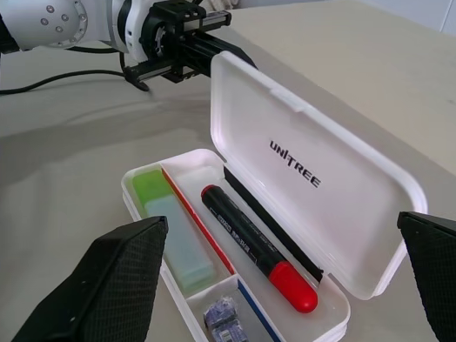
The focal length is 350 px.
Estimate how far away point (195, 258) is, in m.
0.24
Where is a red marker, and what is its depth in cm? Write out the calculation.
Pixel: (253, 241)
Endpoints: (249, 257), (268, 240)
Apparent size = √((268 − 249)² + (257 − 240)²) = 25 px
Real size ≈ 1.8 cm
Depth = focal length × real size ÷ apparent size = 350 × 1.8 ÷ 25 = 25.2 cm
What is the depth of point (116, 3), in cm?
31.2
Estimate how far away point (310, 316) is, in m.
0.21
